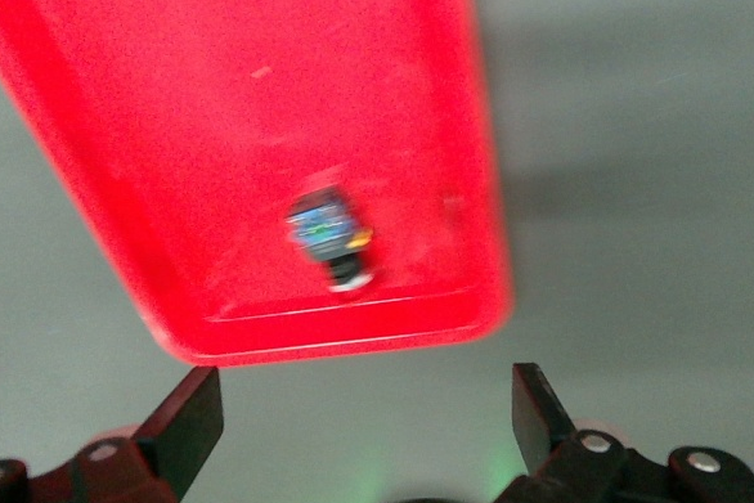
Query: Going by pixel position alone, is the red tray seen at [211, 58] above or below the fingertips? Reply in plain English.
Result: In the image, the red tray seen at [211, 58] is above the fingertips.
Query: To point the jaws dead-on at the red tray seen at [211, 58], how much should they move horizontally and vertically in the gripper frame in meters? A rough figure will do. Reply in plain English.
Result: The move is 0.10 m to the left and 0.14 m up.
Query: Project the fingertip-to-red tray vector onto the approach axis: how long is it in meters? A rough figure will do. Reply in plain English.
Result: About 0.15 m.
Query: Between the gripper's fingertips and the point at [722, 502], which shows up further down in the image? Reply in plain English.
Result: The point at [722, 502] is further down in the image.
